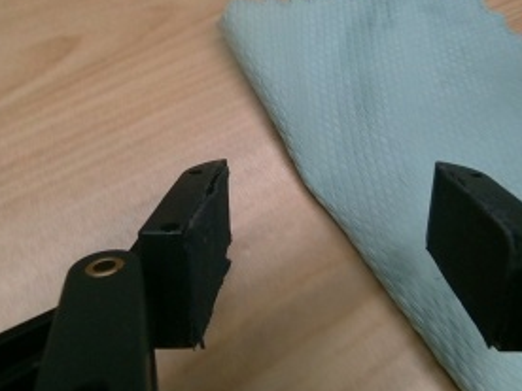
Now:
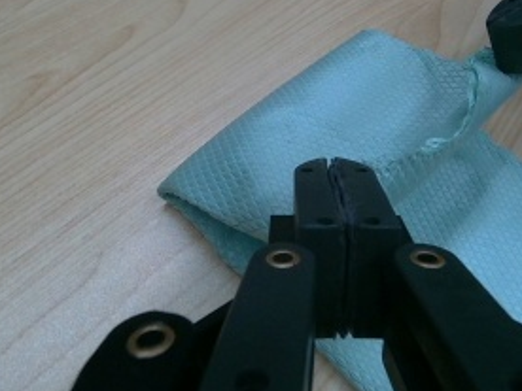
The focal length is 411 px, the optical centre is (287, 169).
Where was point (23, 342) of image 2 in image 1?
hidden
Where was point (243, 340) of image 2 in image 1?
on the gripper
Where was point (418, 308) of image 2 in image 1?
on the gripper
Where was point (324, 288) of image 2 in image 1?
on the gripper
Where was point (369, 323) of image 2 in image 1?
on the gripper
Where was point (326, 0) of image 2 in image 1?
out of view
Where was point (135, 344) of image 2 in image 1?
on the gripper
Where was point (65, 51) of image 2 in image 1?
out of view
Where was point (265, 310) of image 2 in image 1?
on the gripper
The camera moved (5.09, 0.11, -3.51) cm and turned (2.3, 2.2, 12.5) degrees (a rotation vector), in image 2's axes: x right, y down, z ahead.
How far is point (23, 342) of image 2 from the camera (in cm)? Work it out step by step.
Match in image 1: hidden, so can't triangulate
Depth ≈ 12.9 cm
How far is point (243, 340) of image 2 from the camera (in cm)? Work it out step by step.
Match in image 1: it moves with the camera, so can't triangulate
Depth ≈ 5.3 cm
